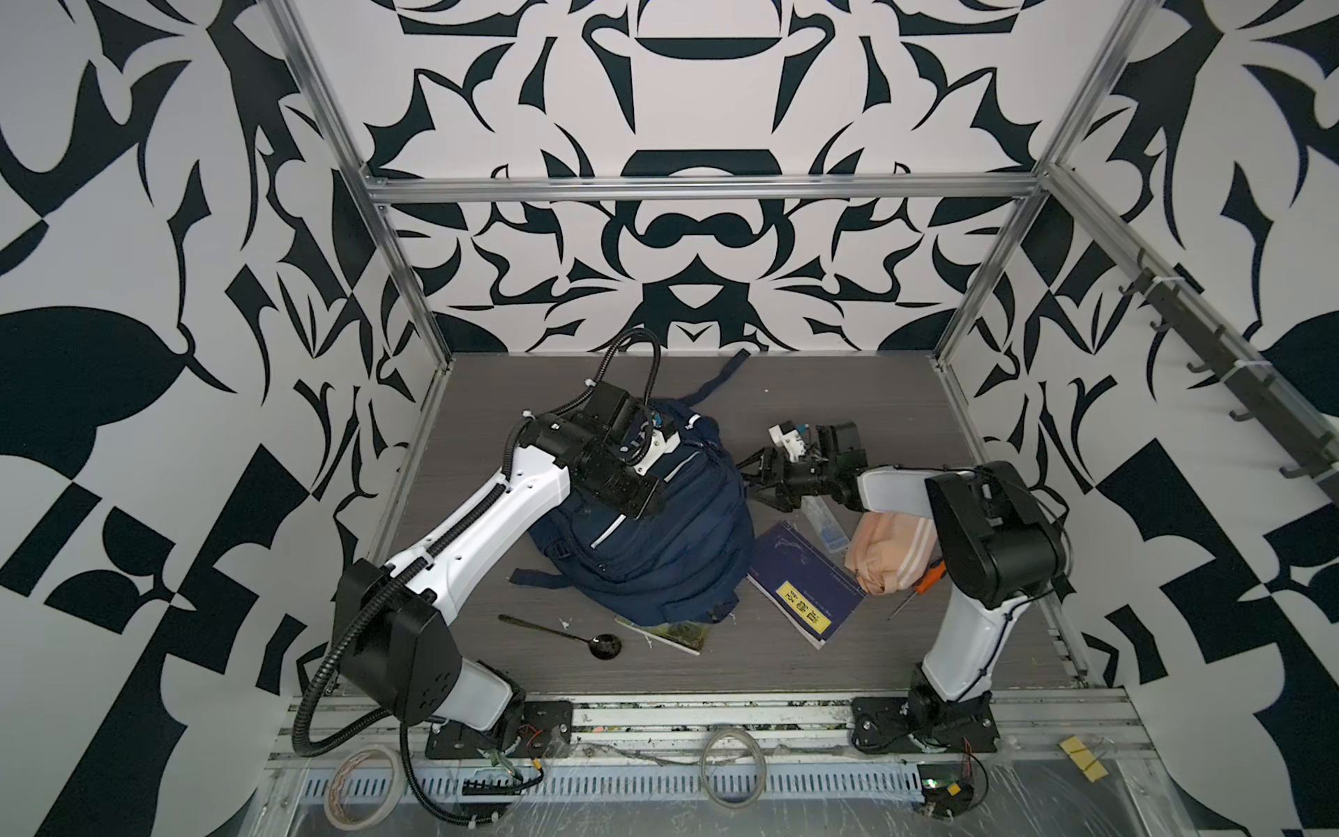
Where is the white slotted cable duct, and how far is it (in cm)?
(814, 781), 71.7 cm
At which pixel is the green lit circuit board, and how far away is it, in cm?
(948, 789), 71.3 cm
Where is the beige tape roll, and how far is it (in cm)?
(337, 782), 70.4 cm
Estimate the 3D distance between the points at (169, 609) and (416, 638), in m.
0.41
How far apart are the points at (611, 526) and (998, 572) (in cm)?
51.0
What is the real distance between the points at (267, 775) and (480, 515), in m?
0.61
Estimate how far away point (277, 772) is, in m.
0.73
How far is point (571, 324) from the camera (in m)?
1.23
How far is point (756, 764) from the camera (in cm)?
73.0
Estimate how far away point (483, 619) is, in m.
0.86
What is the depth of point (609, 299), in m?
1.18
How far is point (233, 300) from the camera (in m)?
0.68
